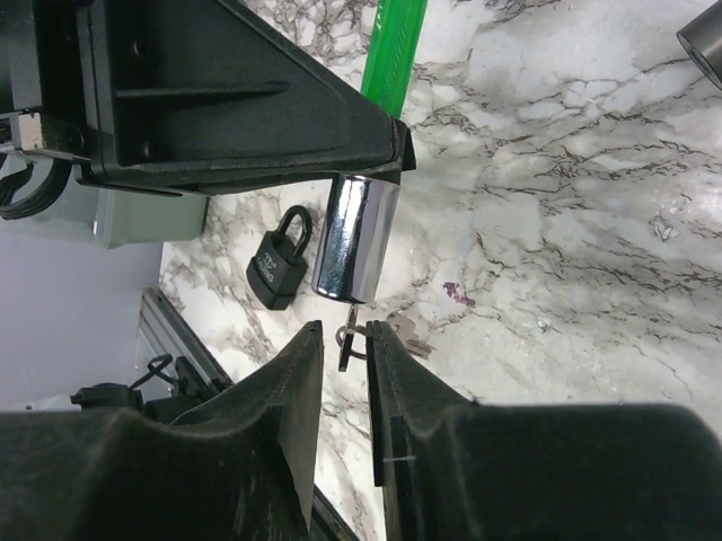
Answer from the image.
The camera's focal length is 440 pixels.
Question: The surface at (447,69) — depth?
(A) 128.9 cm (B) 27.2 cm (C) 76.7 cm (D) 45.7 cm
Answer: (B)

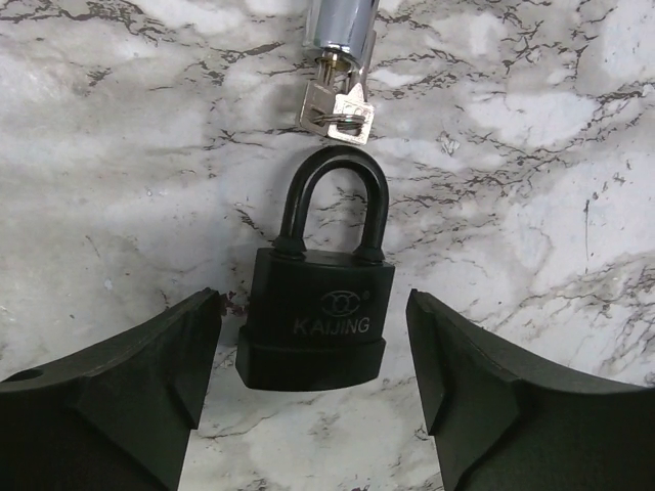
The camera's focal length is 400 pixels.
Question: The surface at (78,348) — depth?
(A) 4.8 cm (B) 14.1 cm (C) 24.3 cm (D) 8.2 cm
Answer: (B)

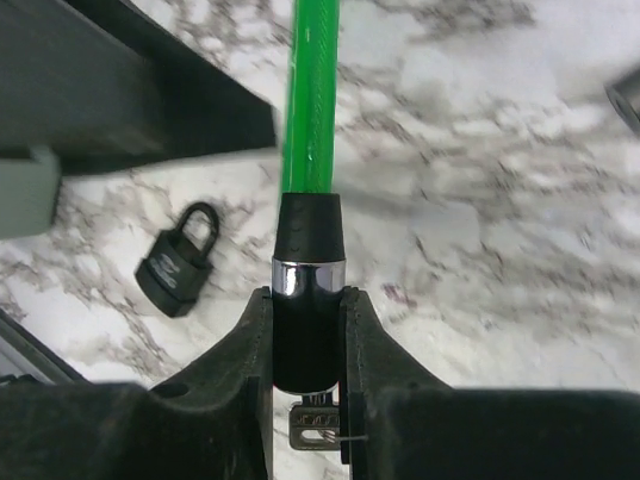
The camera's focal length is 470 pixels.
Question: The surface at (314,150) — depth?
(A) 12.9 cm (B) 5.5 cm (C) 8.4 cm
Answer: (A)

